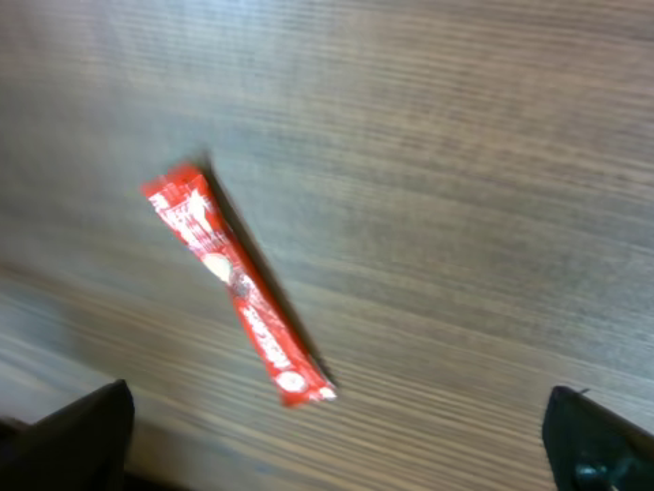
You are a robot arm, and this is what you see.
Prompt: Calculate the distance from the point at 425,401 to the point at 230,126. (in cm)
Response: About 18.3 centimetres.

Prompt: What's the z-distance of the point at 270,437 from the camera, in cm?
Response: About 31.7 centimetres.

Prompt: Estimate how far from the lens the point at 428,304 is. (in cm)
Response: About 21.9 centimetres.

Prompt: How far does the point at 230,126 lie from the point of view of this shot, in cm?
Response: About 20.4 centimetres.

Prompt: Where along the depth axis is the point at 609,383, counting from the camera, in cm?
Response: About 21.0 centimetres.

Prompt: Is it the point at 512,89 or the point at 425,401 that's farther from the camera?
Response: The point at 425,401.

